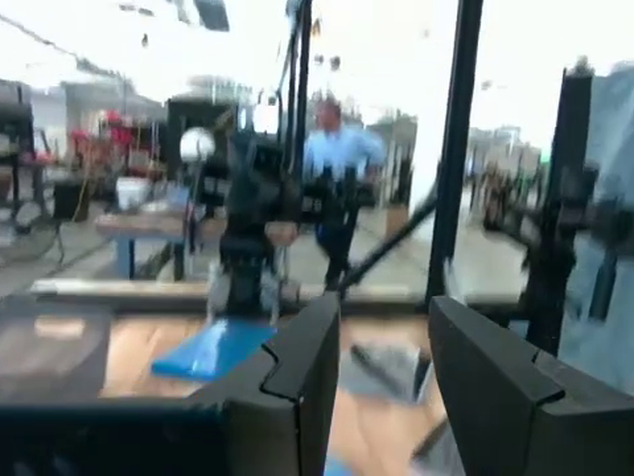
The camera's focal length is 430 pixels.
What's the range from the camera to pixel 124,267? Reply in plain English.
It's roughly 179cm from the lens.
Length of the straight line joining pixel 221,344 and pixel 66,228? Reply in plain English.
Roughly 493cm.
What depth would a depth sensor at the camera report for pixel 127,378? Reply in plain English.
I'd estimate 54cm.
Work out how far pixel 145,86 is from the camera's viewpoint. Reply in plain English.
It's roughly 453cm from the lens.
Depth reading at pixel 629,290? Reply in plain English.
Maybe 105cm.
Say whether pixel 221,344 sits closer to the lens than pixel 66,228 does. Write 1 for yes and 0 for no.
1
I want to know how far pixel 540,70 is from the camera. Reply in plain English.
Pixel 540,70 sits about 370cm away.
